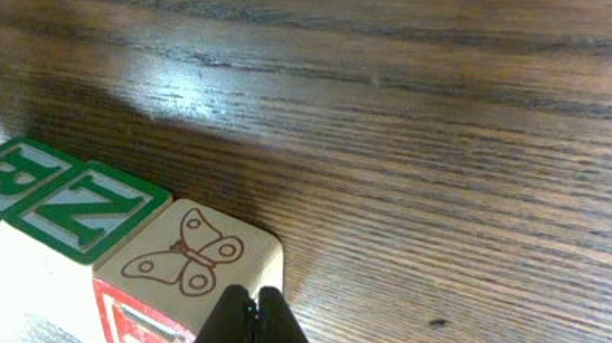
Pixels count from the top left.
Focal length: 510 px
Estimate how far the butterfly block located at <199, 252> sits to the left or right of the gripper tips.
11mm to the left
How far does the TCP still need to travel forward to reach the level of the butterfly block located at <199, 252>?
17mm
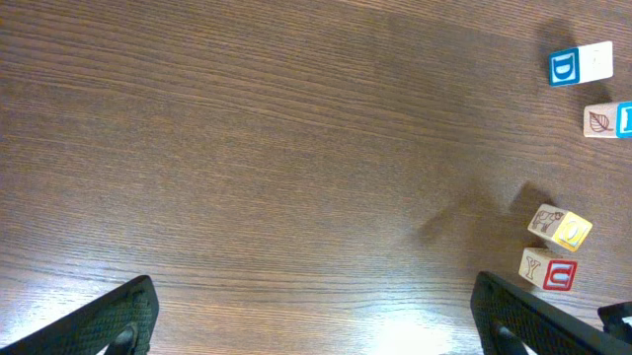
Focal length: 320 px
Estimate how far the butterfly block located at <558, 226> sits to the left or right of the gripper tips.
220mm to the right
How far does the TCP still need to travel forward to reach the level of the pale beige block located at <599, 113>?
217mm
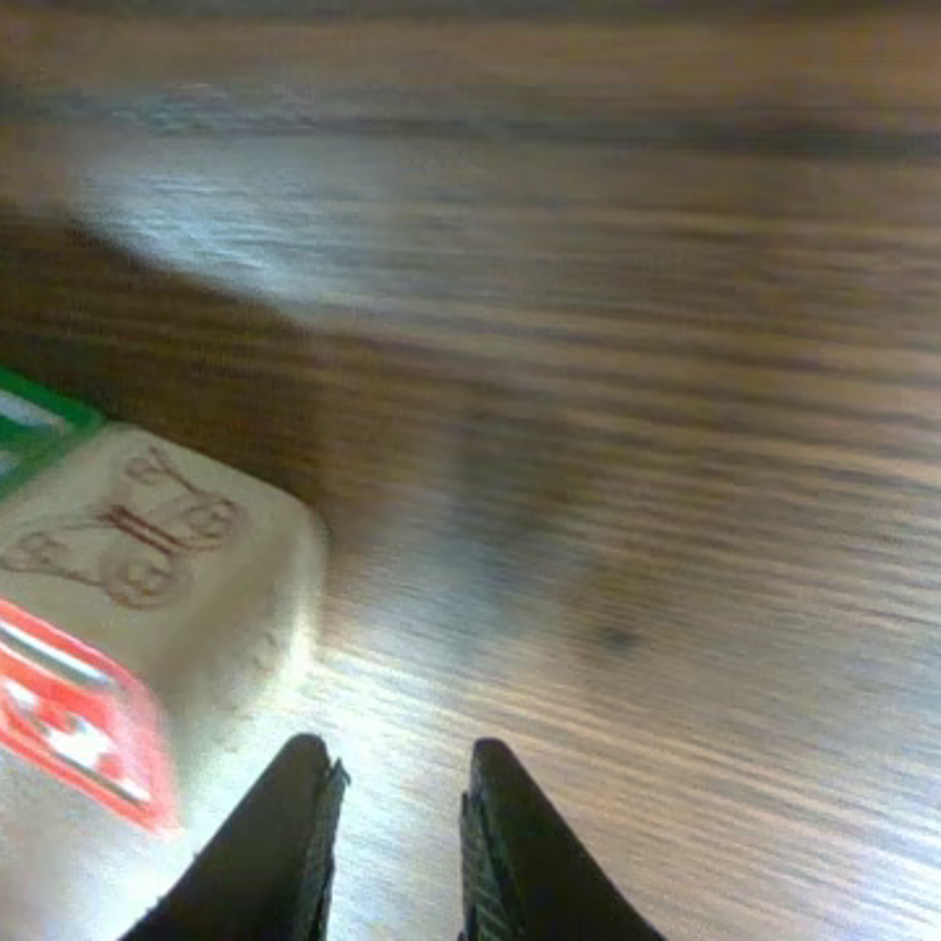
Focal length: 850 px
Estimate how far the butterfly block located at <134, 573> sits to the left or right of the gripper tips.
27mm to the left
How far does the TCP still need to travel forward to reach the level of the butterfly block located at <134, 573>?
5mm
